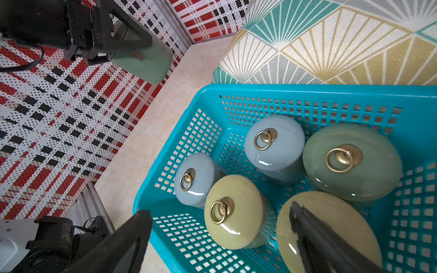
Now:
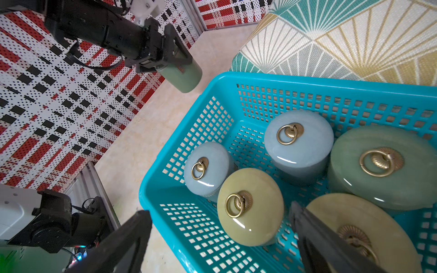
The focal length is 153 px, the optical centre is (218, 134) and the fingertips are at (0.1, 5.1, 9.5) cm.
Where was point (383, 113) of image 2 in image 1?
[347, 112]
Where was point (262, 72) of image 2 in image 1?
[240, 82]
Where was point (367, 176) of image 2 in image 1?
[332, 173]
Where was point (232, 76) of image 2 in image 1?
[214, 89]
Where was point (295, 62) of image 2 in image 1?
[267, 72]
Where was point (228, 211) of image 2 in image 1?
[212, 218]
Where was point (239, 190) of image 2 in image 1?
[222, 197]
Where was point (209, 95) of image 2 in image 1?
[194, 108]
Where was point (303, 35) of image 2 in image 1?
[270, 47]
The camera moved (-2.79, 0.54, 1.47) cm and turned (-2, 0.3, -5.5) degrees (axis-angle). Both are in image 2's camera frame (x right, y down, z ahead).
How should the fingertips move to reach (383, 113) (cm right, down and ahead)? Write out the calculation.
Same point in image 1: (347, 112)
Lens distortion: small
Corrected for the turn = (347, 112) rotated by (2, -0.3, 5.5) degrees = (348, 119)
Shift in x = 348 - 383 = -35 px
Pixels from centre = 348 - 218 = 130 px
Depth = (focal length × move right - pixels from centre × move ahead) / shift = (153 × (-2.79) - 130 × 1.47) / (-35) = (-426.87 - 191.1) / (-35) = -617.97 / (-35) = 17.7 cm
Right of the camera = (x - centre x) × depth / focal length = (383 - 218) × 17.7 / 153 = 19.1 cm
Down from the camera = (y - centre y) × depth / focal length = (113 - 134) × 17.7 / 153 = -2.4 cm
From the fingertips = (right, down, depth) - fingertips = (19.1, -2.4, 17.7) - (0.1, 5.1, 9.5) = (19.0, -7.5, 8.2) cm
Between the fingers? no
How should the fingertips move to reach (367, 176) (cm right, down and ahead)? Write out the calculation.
Same point in image 1: (332, 173)
Lens distortion: small
Corrected for the turn = (332, 173) rotated by (2, -0.3, 5.5) degrees = (326, 178)
Shift in x = 326 - 367 = -41 px
Pixels from centre = 326 - 218 = 108 px
Depth = (focal length × move right - pixels from centre × move ahead) / shift = (153 × (-2.79) - 108 × 1.47) / (-41) = (-426.87 - 158.76) / (-41) = -585.63 / (-41) = 14.3 cm
Right of the camera ≈ 13.9 cm
Down from the camera ≈ 3.7 cm
From the fingertips = (right, down, depth) - fingertips = (13.9, 3.7, 14.3) - (0.1, 5.1, 9.5) = (13.8, -1.4, 4.8) cm
Between the fingers? no
